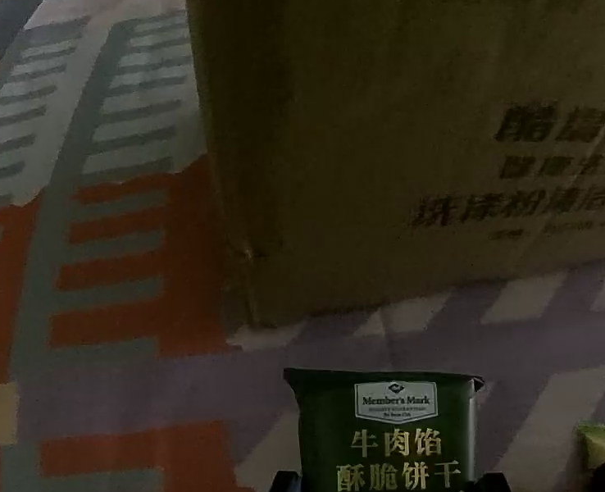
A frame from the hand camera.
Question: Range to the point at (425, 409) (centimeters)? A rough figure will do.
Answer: Depth: 11 cm.

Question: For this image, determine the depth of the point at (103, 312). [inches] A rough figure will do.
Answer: Its depth is about 7 in.

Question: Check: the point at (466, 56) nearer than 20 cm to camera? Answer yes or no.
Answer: yes

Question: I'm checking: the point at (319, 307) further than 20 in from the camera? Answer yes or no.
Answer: no

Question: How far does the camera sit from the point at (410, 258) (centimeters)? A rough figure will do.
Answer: Estimated at 16 cm.

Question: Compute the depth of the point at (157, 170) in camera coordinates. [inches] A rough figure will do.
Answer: That's 9 in.

